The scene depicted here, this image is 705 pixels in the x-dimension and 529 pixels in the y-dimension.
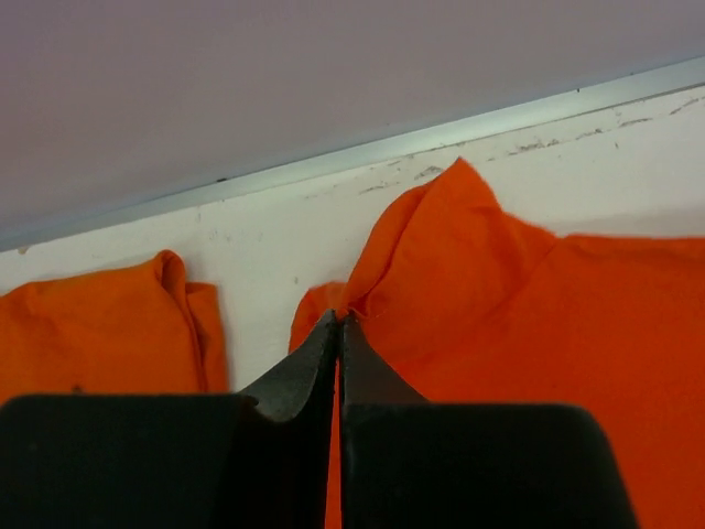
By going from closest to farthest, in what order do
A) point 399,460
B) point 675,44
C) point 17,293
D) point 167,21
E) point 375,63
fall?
point 399,460, point 167,21, point 375,63, point 675,44, point 17,293

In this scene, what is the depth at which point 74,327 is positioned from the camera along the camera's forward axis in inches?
11.97

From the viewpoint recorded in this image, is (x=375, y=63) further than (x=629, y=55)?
No

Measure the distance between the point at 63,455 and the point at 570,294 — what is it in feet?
0.94

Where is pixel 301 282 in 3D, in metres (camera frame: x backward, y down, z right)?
(-0.311, 0.011, -0.042)

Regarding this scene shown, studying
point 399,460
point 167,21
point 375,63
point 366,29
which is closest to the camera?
point 399,460

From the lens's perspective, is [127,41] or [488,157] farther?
[488,157]

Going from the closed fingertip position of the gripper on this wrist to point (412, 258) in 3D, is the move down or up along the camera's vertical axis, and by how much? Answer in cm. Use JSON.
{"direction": "up", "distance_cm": 3.0}

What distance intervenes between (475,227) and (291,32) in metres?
0.15

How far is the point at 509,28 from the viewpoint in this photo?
0.762 feet

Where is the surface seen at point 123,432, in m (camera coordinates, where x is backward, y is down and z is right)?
(-0.032, 0.013, -0.018)

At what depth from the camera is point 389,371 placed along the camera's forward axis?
94 millimetres

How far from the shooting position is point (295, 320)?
0.30m

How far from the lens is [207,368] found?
0.970 ft

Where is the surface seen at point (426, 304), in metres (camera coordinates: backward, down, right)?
(-0.260, 0.022, 0.041)

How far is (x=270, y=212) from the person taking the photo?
0.32 meters

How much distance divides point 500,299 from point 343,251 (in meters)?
0.11

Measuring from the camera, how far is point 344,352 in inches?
4.12

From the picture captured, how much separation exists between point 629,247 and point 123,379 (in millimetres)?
349

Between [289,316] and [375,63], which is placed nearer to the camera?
[375,63]

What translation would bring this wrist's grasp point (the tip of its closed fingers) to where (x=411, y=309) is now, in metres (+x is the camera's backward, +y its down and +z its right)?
(-0.111, 0.000, 0.039)

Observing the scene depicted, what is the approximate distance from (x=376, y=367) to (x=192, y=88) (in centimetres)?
20.1

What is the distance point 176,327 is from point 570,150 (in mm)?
298

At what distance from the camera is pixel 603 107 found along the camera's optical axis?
0.30m

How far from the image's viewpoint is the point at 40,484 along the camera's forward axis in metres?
0.03

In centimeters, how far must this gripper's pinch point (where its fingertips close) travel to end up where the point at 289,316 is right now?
16.7

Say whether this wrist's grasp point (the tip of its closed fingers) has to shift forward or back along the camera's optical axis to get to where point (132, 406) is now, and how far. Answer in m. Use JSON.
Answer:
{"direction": "back", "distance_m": 0.114}
